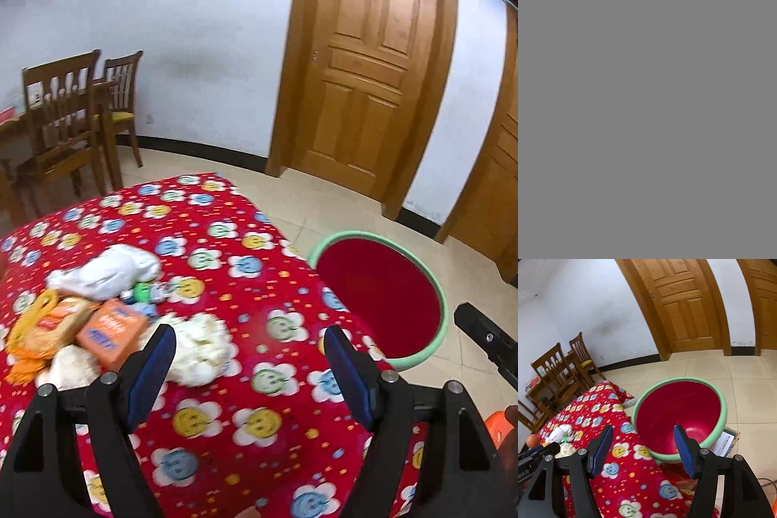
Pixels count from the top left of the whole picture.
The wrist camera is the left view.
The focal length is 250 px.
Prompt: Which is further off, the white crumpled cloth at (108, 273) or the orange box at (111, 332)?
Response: Farther: the white crumpled cloth

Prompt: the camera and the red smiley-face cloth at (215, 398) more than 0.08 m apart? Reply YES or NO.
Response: YES

